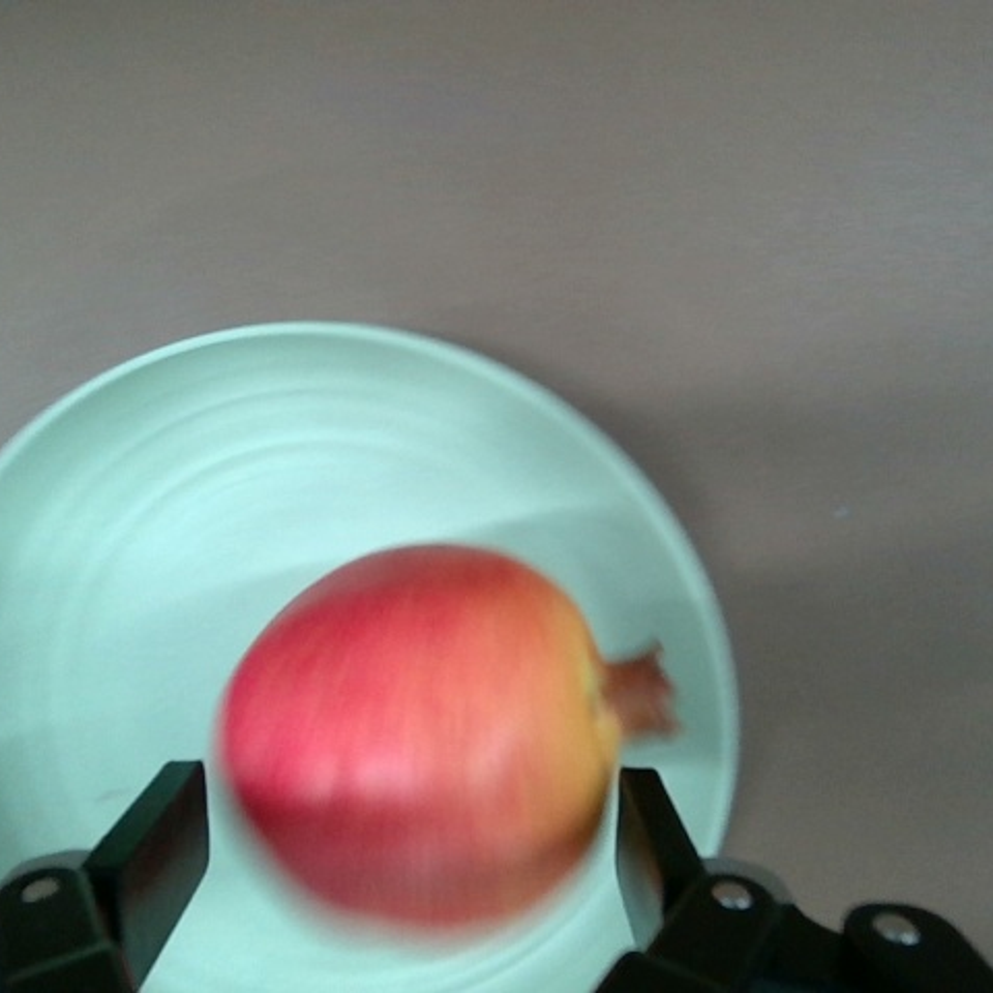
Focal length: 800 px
Q: Test: the pomegranate located at (427, 725) width greater than 3.2 centimetres? Yes or no?
A: Yes.
Q: From the plate located at (96, 561), how far is the pomegranate located at (427, 725)? Don't use digits.
A: Fifteen centimetres.
